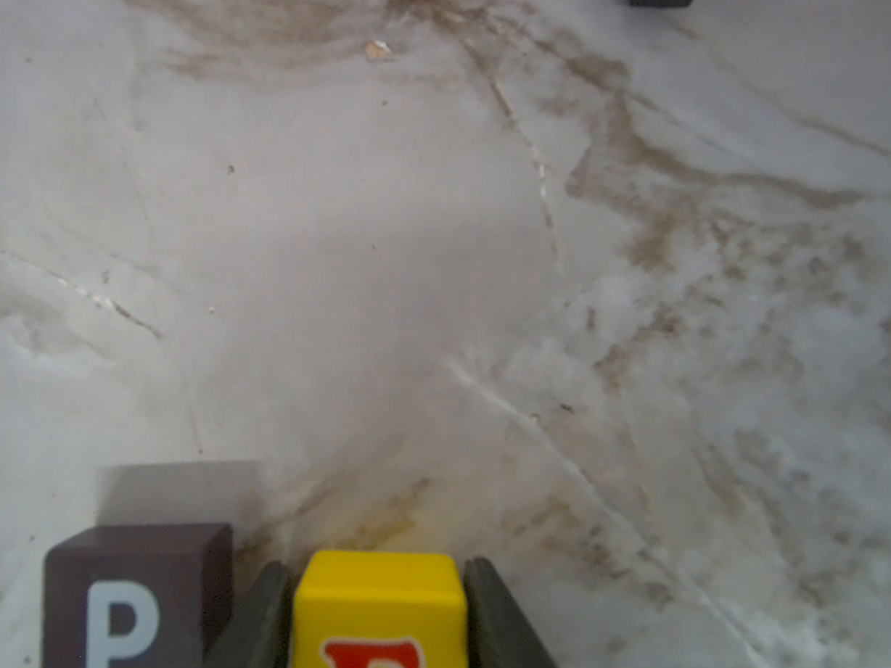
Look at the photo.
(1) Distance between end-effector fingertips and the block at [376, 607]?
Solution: 15 millimeters
